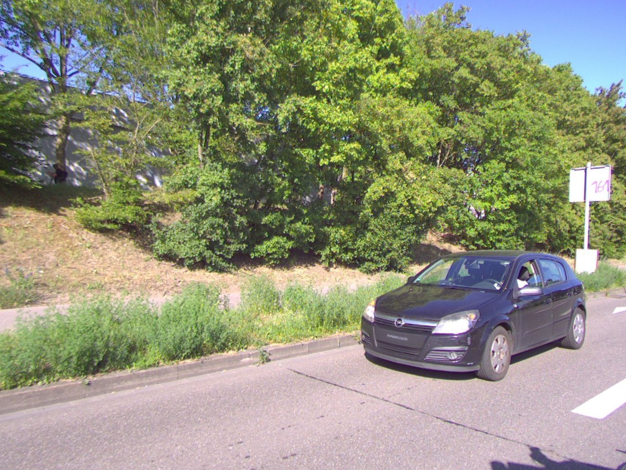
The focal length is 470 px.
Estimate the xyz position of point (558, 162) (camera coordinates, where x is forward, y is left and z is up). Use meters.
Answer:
(20.52, -10.43, 2.97)

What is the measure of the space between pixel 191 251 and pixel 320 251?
4369 mm

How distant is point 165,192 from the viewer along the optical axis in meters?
10.8

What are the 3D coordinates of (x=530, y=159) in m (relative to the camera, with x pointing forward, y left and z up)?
(20.15, -9.12, 3.06)

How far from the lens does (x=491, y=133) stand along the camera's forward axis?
20452mm

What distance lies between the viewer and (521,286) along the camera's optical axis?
22.0ft

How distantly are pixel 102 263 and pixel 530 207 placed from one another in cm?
2007

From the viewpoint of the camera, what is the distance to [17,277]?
26.8 ft

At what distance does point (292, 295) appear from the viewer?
7825 millimetres

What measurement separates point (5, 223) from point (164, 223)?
11.3 ft

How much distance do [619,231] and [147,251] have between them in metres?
32.0

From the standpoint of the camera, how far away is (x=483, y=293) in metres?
5.71

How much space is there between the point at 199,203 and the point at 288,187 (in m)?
2.57

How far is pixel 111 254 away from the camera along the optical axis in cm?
1056

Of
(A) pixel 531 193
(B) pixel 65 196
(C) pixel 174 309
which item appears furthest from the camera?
(A) pixel 531 193

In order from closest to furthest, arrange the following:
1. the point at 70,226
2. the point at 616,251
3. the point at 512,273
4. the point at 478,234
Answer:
the point at 512,273, the point at 70,226, the point at 478,234, the point at 616,251

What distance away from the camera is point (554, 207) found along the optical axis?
2425cm

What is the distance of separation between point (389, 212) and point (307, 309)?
27.5ft

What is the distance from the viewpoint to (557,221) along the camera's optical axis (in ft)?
93.2

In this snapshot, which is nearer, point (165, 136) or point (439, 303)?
point (439, 303)

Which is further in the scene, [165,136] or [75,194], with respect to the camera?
[165,136]

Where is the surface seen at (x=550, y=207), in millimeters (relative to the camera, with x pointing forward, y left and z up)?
(24538, -12087, 1354)

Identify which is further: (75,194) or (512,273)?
(75,194)
